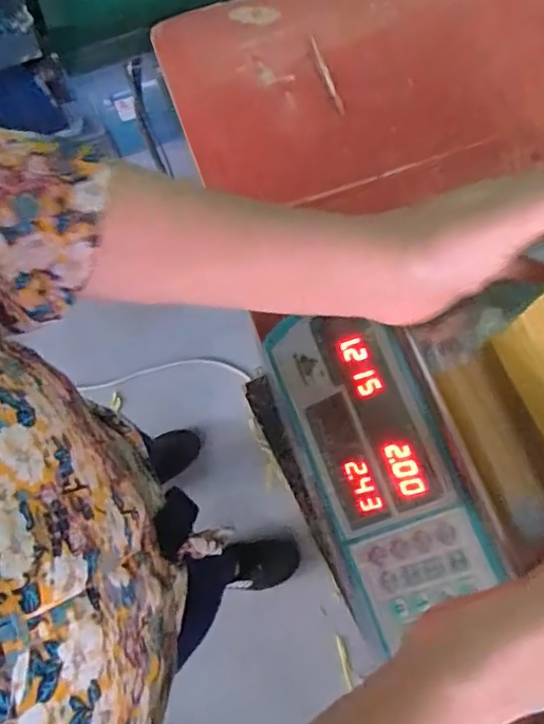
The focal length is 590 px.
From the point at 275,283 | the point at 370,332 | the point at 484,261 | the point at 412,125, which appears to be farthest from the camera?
the point at 412,125

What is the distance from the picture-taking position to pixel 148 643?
314mm

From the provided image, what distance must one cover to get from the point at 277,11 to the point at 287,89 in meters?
0.08

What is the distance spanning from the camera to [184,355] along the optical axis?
1.34m

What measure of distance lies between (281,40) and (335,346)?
32.0cm

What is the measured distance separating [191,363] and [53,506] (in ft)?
3.58

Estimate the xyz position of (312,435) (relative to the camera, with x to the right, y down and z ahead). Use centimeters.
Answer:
(3.1, 5.3, 43.4)

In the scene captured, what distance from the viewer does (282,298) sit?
307 millimetres

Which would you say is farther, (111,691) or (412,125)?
(412,125)

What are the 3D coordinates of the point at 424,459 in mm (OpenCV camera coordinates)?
(103, 65, 391)

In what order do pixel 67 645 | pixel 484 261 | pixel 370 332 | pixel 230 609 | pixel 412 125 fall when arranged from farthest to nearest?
pixel 230 609, pixel 412 125, pixel 370 332, pixel 484 261, pixel 67 645

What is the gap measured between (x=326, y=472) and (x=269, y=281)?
0.18 metres

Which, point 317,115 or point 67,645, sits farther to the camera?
point 317,115

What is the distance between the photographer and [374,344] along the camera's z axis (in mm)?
411

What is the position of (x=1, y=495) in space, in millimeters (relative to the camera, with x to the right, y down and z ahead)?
(-104, 52, 234)

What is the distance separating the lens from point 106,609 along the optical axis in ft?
0.88

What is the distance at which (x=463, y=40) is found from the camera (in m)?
0.55

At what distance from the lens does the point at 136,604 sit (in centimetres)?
30.4

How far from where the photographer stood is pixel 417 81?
540 mm

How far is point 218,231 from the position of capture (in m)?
0.29

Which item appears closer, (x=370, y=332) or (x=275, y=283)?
(x=275, y=283)

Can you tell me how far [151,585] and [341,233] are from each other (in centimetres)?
21.7

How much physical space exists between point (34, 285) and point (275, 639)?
42.14 inches
